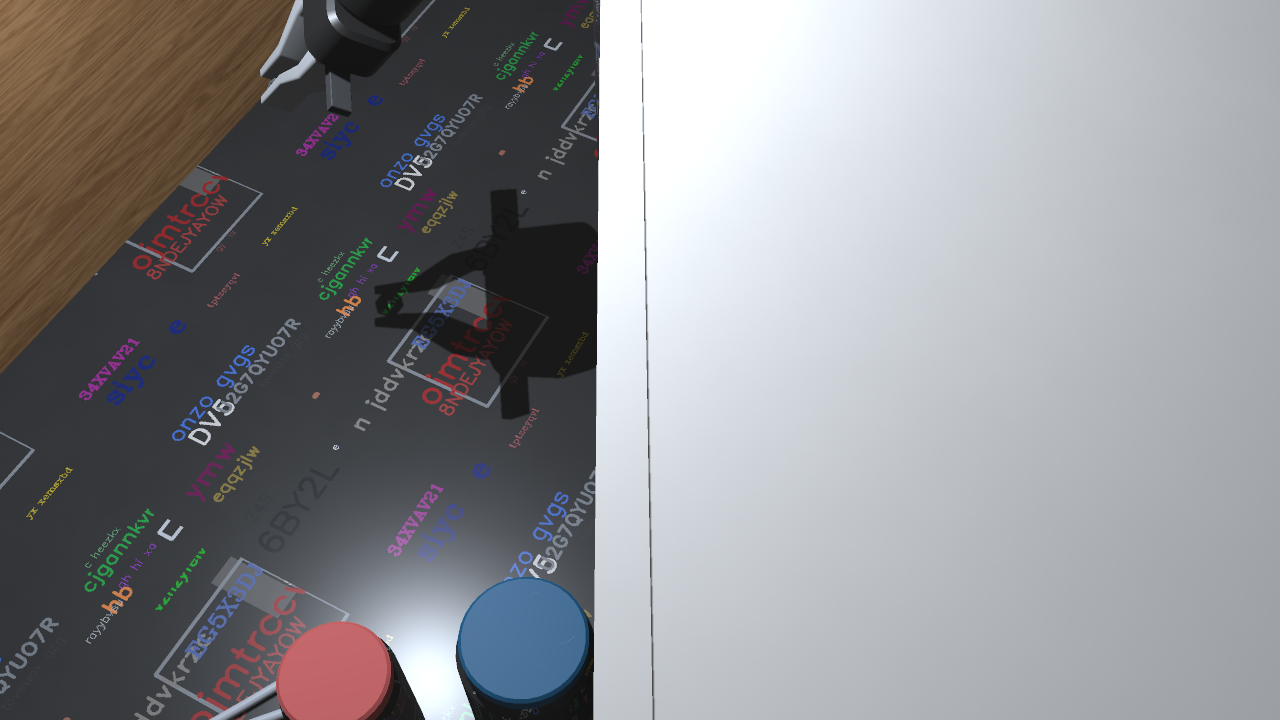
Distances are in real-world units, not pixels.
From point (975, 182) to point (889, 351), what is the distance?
8.1cm

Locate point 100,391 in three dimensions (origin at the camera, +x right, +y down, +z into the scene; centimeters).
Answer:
(-41.8, 2.4, 93.6)

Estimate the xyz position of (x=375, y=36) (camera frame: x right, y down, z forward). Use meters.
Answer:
(-0.144, -0.176, 0.656)

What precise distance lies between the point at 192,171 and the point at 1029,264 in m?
0.849

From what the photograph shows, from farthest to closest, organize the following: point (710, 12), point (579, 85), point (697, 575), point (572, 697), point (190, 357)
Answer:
point (579, 85) > point (190, 357) > point (572, 697) > point (710, 12) > point (697, 575)

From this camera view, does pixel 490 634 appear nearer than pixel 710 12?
No

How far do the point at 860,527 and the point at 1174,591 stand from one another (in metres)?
0.089

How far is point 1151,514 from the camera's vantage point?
13.94 inches

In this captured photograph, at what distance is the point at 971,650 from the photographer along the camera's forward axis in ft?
1.087

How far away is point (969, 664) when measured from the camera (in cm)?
32.9

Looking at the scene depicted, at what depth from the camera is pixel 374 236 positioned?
40.22 inches

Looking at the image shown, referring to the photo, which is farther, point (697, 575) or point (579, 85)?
point (579, 85)

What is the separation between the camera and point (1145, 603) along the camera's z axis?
33.9cm

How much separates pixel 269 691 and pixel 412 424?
0.221m

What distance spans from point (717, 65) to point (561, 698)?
1.333ft

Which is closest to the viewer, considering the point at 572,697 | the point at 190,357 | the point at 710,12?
the point at 710,12

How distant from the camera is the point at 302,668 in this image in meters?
0.682

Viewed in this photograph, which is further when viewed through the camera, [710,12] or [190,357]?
[190,357]

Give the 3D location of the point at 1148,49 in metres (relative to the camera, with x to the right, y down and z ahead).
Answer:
(0.194, -0.118, 0.460)

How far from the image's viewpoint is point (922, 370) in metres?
0.381

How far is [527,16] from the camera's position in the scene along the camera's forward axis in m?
1.170

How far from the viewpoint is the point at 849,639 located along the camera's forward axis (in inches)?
13.10

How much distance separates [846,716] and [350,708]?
42.1cm
